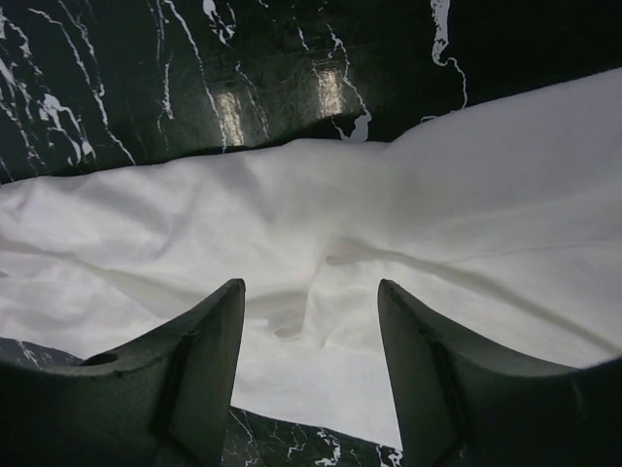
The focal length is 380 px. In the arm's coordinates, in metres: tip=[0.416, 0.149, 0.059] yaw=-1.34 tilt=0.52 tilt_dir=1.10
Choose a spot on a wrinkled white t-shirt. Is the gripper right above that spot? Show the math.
Wrinkled white t-shirt: pixel (322, 214)
Where the gripper would land: (338, 247)
Offset right in the picture ≈ -0.008 m
Offset up in the picture ≈ 0.016 m
Picture right, in the arm's axes = (cos(yaw), sin(yaw)) = (cos(-1.34), sin(-1.34)) = (0.229, -0.973)
Picture up, in the arm's axes = (-sin(yaw), cos(yaw)) = (0.973, 0.229)
Move = offset right · picture right + offset up · picture up = -0.008 · (0.229, -0.973) + 0.016 · (0.973, 0.229) = (0.014, 0.011) m
New position = tip + move = (0.416, 0.149) + (0.014, 0.011) = (0.430, 0.160) m
Distance to move = √(0.014² + 0.011²) = 0.018 m
Lined up (within 0.02 m)? 0.018 < 0.02, so yes
